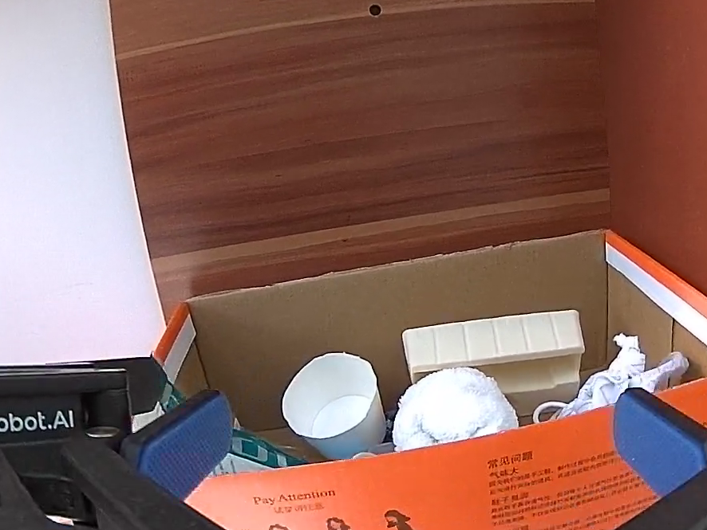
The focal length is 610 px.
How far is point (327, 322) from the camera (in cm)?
39.5
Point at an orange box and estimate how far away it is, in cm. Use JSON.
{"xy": [533, 492], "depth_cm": 23.2}
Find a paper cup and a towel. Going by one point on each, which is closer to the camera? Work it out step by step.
Paper cup: at (333, 412), depth ≈ 36.2 cm
Towel: at (453, 405), depth ≈ 32.7 cm
Comparison: 32.7 < 36.2
Answer: towel
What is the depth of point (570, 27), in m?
0.388
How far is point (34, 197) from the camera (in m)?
0.366
